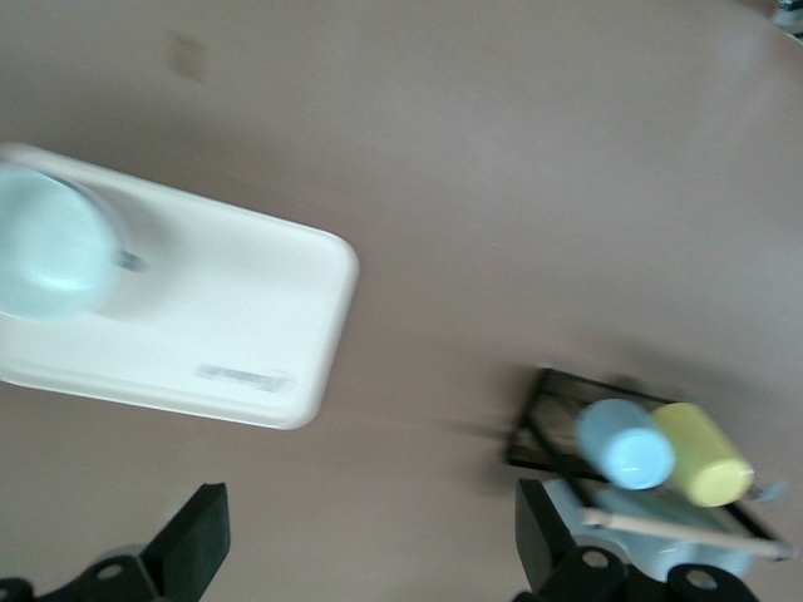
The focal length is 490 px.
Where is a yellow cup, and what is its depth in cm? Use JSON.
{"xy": [712, 473], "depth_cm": 44.7}
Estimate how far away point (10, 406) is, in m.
0.469
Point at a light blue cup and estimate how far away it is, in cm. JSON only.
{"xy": [620, 439], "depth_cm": 44.3}
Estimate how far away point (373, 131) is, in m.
0.440
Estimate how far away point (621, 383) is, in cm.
59.5
